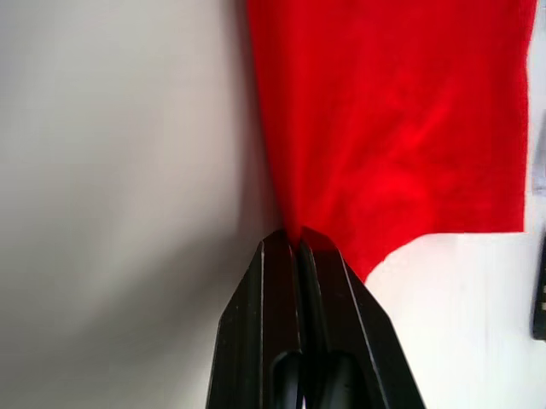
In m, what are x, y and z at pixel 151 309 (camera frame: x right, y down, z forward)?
(-0.028, 0.024, 0.076)

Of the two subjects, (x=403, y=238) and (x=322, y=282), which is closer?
(x=322, y=282)

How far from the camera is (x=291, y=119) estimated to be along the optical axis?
0.084 meters

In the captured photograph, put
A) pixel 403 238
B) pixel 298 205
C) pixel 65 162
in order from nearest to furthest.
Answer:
1. pixel 65 162
2. pixel 298 205
3. pixel 403 238

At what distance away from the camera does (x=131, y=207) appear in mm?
72

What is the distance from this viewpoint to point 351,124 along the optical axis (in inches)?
4.21

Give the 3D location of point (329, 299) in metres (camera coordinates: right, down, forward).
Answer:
(0.011, 0.019, 0.064)

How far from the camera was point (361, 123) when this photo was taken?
0.364ft

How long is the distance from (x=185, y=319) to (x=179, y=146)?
0.137 feet

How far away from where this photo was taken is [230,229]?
0.088 metres

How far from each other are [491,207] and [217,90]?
161mm

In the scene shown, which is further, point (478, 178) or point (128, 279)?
point (478, 178)

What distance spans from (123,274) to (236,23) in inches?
2.64

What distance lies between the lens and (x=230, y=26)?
0.084 meters

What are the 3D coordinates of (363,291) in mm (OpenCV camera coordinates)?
(18, 18, 67)

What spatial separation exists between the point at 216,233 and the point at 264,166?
0.024m

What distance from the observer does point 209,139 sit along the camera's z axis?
8.2cm

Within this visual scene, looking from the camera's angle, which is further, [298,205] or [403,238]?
[403,238]

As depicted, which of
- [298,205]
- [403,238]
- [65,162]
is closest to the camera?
[65,162]

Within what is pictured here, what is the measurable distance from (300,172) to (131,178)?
0.142 ft

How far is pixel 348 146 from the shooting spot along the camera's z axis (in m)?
0.107

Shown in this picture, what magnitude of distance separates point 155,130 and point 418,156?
11.1cm

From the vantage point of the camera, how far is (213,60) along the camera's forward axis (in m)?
0.081
